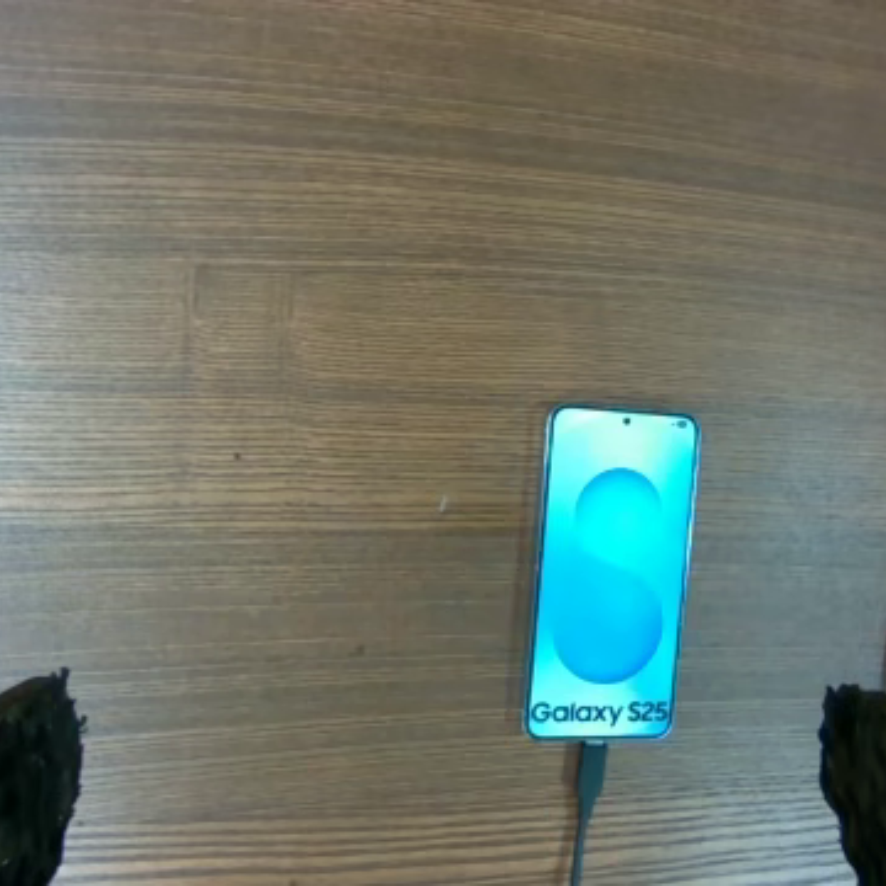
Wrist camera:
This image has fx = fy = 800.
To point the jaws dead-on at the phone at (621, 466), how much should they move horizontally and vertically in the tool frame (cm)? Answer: To line the gripper up with the phone at (621, 466) in its own frame, it should move 6.7cm to the right and 8.8cm down.
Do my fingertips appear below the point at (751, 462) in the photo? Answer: Yes.
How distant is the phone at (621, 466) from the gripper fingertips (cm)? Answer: The distance from the fingertips to the phone is 26.2cm.
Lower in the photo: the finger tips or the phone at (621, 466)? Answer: In the photo, the finger tips appear lower than the phone at (621, 466).
